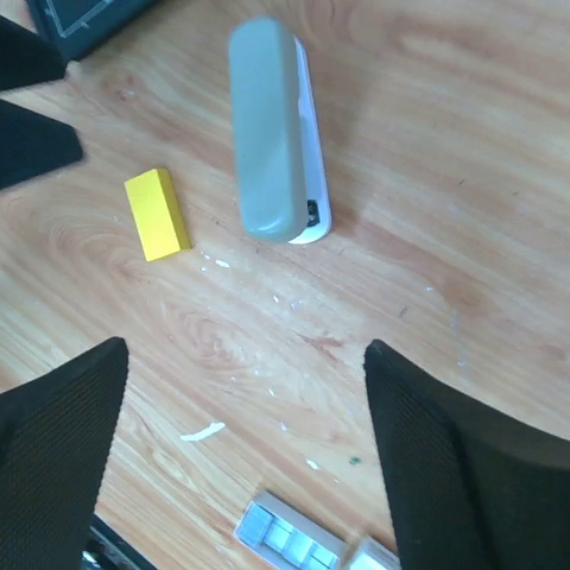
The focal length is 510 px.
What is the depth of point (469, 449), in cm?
7.5
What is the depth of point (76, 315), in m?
0.35
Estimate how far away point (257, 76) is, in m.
0.23
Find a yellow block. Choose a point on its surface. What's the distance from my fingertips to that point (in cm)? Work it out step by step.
Where the fingertips would meet: at (244, 349), depth ~ 14.9 cm
Yellow block: at (149, 189), depth ~ 29.8 cm
Forward = object depth - fingertip depth = 29.8 - 14.9 = 14.9 cm
Right of the fingertips ~ -6.2 cm
Down from the fingertips ~ -7.4 cm
Straight-line distance = sqrt(forward**2 + right**2 + down**2) = sqrt(14.9**2 + (-6.2)**2 + (-7.4)**2) = 17.8 cm
